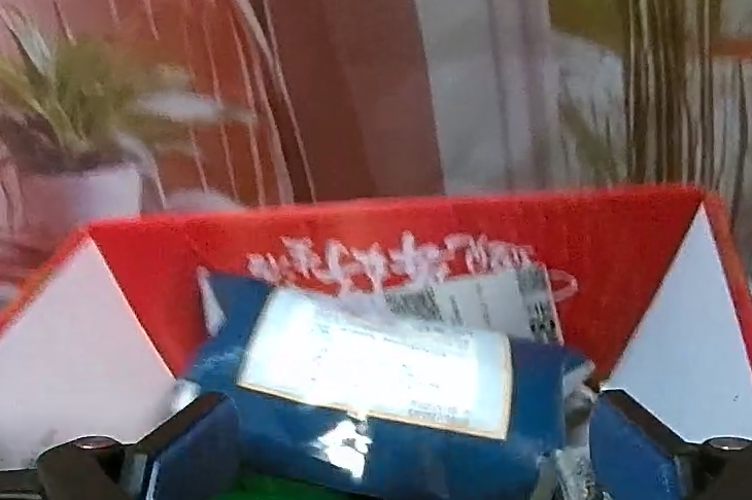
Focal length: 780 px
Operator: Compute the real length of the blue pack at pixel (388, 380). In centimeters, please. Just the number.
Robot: 13
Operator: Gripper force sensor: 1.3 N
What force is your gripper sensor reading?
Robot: 1.3 N
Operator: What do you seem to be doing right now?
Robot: I seem to be reaching to grip a blue pack in a red box.
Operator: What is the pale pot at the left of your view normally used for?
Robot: Holding a plant
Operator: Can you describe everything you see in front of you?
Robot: A shiny blue pack with a white printed label sits in an open red box with white side flaps, with other pale, printed packaging behind it. Two dark gripper jaws are at the bottom corners of the view. Behind the box is a blurry backdrop with a potted plant on the left and reddish and grey areas.
